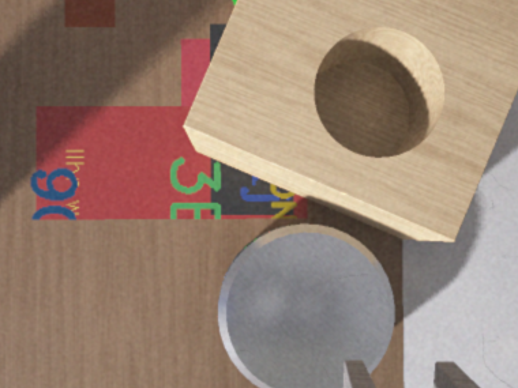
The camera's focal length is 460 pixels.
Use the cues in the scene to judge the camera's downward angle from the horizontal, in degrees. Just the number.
85

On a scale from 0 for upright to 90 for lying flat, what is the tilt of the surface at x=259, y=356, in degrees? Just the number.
90

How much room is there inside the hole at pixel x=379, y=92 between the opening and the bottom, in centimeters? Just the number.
4.0

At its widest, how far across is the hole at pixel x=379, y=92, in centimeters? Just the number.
5.5

